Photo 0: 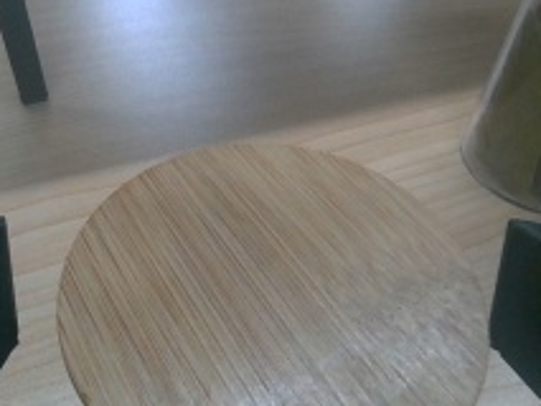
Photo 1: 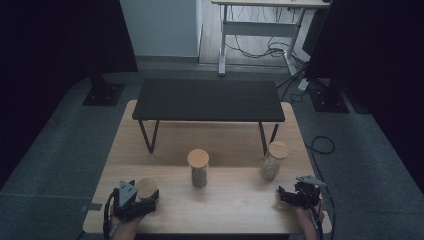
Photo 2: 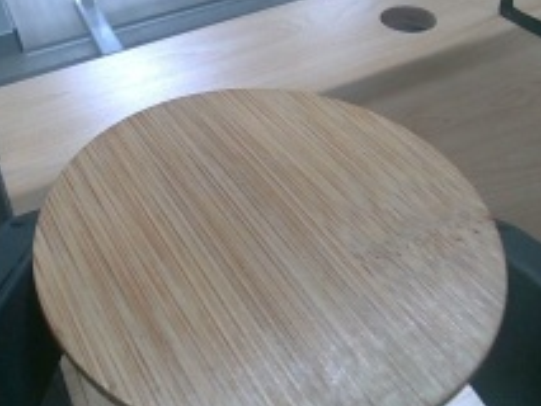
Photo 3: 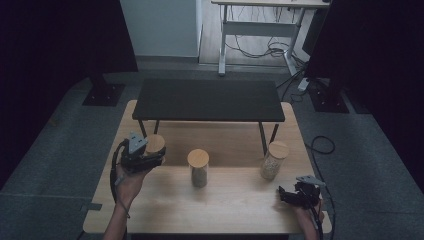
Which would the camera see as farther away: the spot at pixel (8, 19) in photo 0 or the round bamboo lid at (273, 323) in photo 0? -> the spot at pixel (8, 19) in photo 0
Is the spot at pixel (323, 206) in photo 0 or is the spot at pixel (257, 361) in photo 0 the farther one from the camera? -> That's the spot at pixel (323, 206) in photo 0.
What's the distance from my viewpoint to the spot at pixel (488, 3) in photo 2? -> Its depth is about 535 mm.
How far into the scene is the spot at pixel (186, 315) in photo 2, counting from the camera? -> The camera is 60 mm from the spot at pixel (186, 315) in photo 2.
